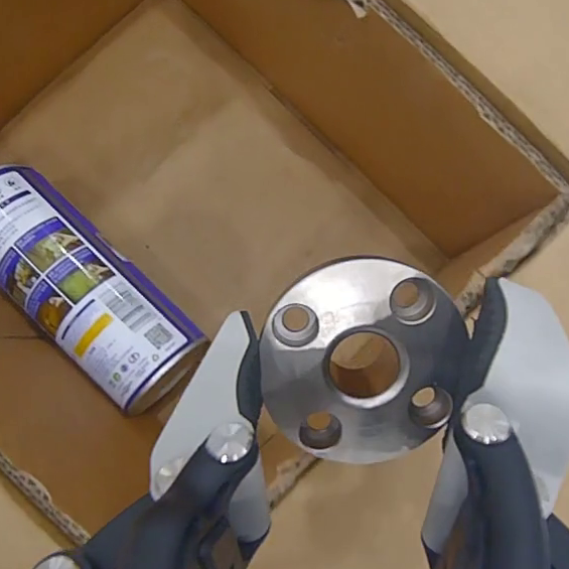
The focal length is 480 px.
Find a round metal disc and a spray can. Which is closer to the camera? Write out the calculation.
Round metal disc: pixel (377, 302), depth ≈ 11.3 cm
Spray can: pixel (103, 313), depth ≈ 25.9 cm
Depths: 11.3 < 25.9
Answer: round metal disc
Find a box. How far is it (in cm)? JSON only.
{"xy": [278, 43], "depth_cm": 27.6}
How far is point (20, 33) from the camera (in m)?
0.282
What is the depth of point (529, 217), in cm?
20.6
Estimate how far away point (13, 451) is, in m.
0.178
